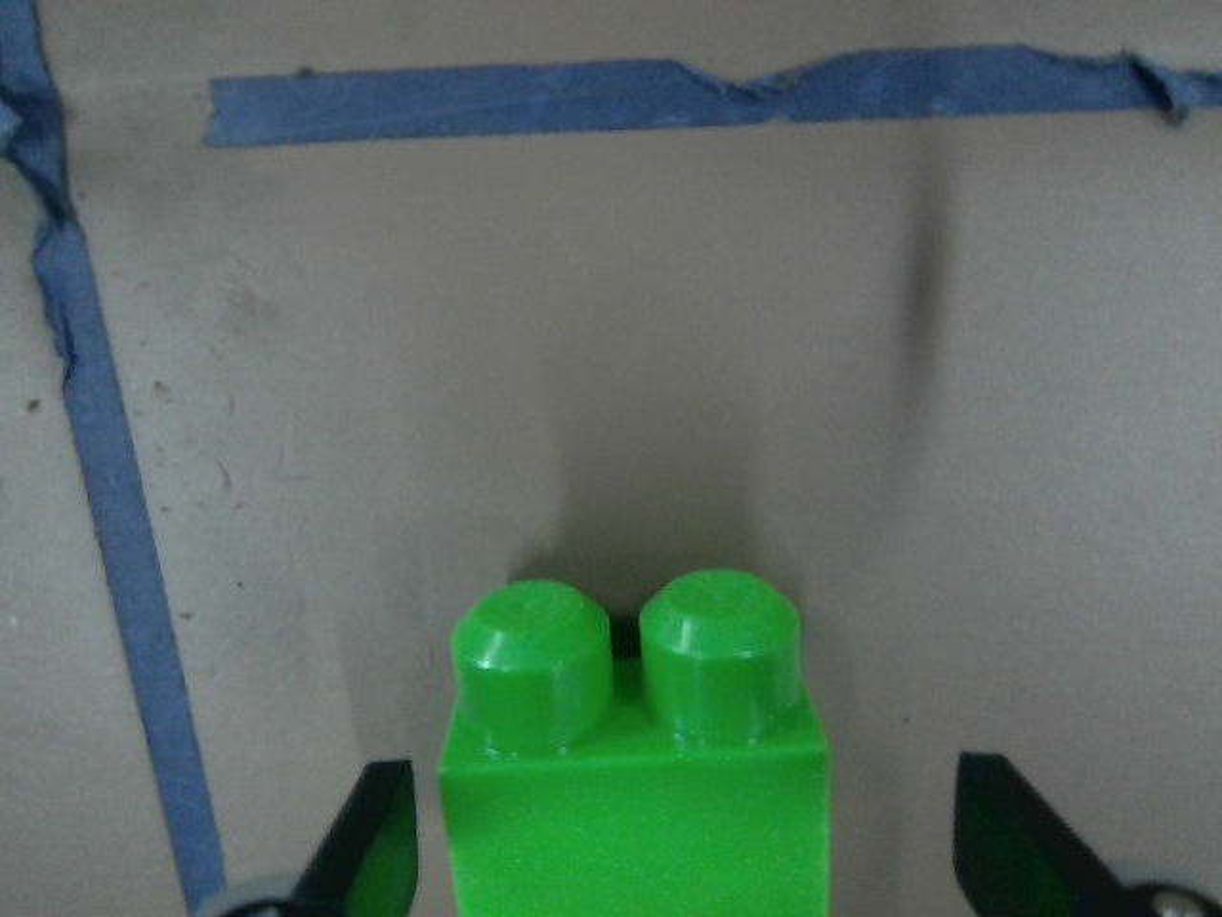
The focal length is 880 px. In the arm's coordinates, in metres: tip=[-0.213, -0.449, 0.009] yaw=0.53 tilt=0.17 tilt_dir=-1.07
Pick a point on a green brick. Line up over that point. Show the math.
Green brick: pixel (634, 803)
Spot straight below the gripper: (682, 784)
Error right in the picture ≈ -0.008 m
Error up in the picture ≈ 0.007 m, ignoring height (the point only appears below the landing spot because of the viewpoint)
Picture right, in the arm's axes = (cos(yaw), sin(yaw)) = (cos(0.53), sin(0.53)) = (0.863, 0.506)
Picture up, in the arm's axes = (-sin(yaw), cos(yaw)) = (-0.506, 0.863)
Move = error right · picture right + error up · picture up = -0.008 · (0.863, 0.506) + 0.007 · (-0.506, 0.863) = (-0.010, 0.002) m
New position = tip + move = (-0.213, -0.449) + (-0.010, 0.002) = (-0.223, -0.447) m
Distance to move = √((-0.010)² + 0.002²) = 0.010 m
Lined up before moving (within 0.02 m)? 0.010 < 0.02, so yes
